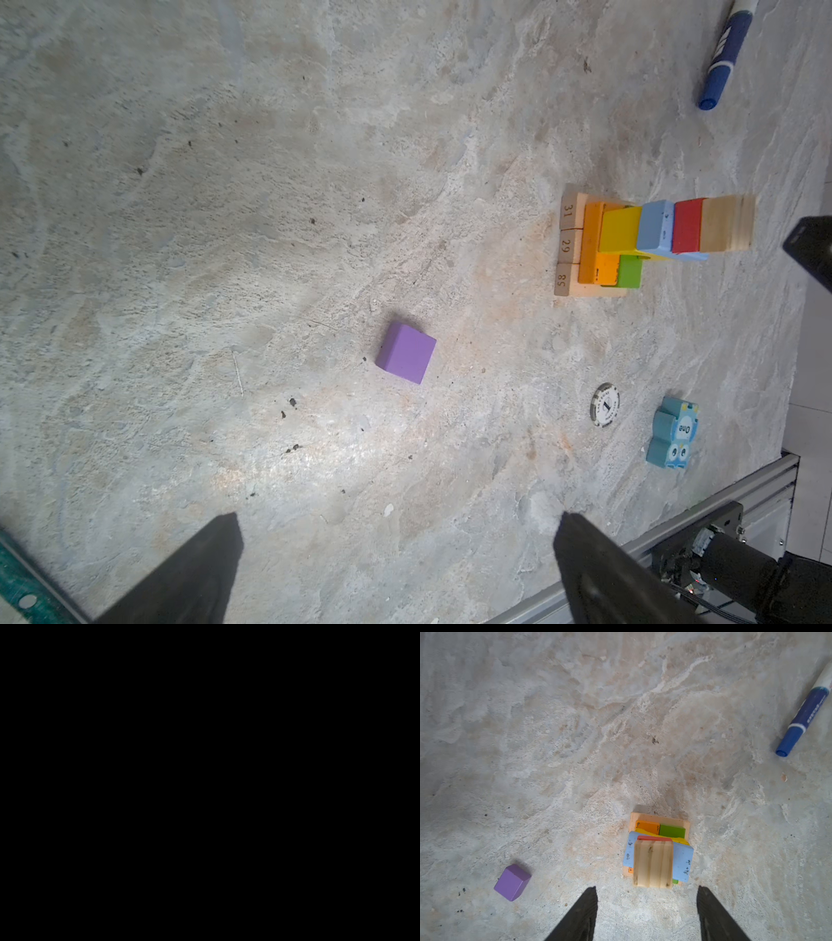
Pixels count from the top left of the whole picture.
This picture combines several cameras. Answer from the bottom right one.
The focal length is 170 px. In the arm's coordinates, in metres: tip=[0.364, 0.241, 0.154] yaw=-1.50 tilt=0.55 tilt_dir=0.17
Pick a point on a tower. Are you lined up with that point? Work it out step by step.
Tower: at (653, 863)
Spot straight below the gripper: (646, 875)
Offset right in the picture ≈ 0.005 m
Offset up in the picture ≈ 0.009 m
Picture right, in the arm's axes = (cos(yaw), sin(yaw)) = (cos(-1.50), sin(-1.50)) = (0.071, -0.997)
Picture up, in the arm's axes = (-sin(yaw), cos(yaw)) = (0.997, 0.071)
Move = offset right · picture right + offset up · picture up = 0.005 · (0.071, -0.997) + 0.009 · (0.997, 0.071) = (0.009, -0.004) m
Goal = tip + move = (0.364, 0.241) + (0.009, -0.004) = (0.373, 0.237) m
Length of the move = √(0.009² + (-0.004)²) = 0.010 m
Lined up (within 0.02 m)? 0.010 < 0.02, so yes
